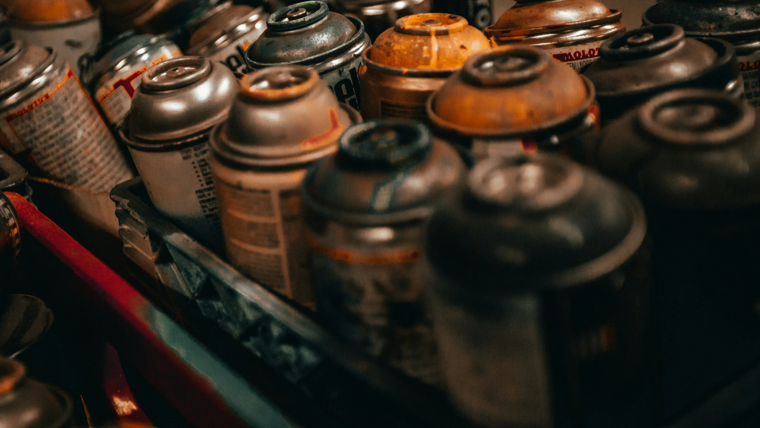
How wide does the rusty spray can @ 539,293 measure?
1) 104 millimeters
2) 69 millimeters
3) 158 millimeters
Answer:
2)
What's the distance to the rusty spray can @ 539,293 from the camera position?
1) 146 millimeters
2) 286 millimeters
3) 75 millimeters
4) 559 millimeters
Answer:
2)
How far off is the brown rusted can top @ 558,23 from whoever took this picture?
1) 927 millimeters
2) 1945 millimeters
3) 442 millimeters
4) 211 millimeters
Answer:
3)
The rusty spray can @ 539,293 from the brown rusted can top @ 558,23, distance?
1) 194 millimeters
2) 321 millimeters
Answer:
1)
